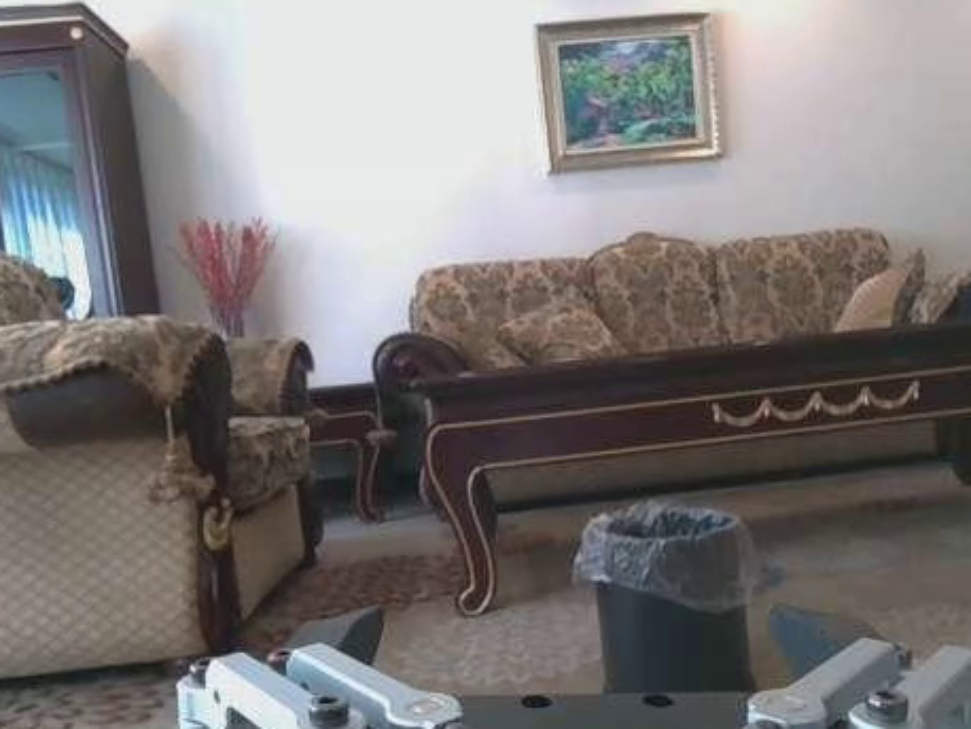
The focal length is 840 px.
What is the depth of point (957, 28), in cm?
394.1
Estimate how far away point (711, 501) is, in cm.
266.3
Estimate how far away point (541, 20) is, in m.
3.803
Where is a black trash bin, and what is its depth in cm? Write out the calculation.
Pixel: (671, 569)
Opposite edges: (596, 597), (747, 597)
Apparent size = 747 - 596 = 151 px
True size ≈ 21.3 cm
Distance from the camera = focal length · true size / apparent size = 840 · 21.3 / 151 = 118.5 cm
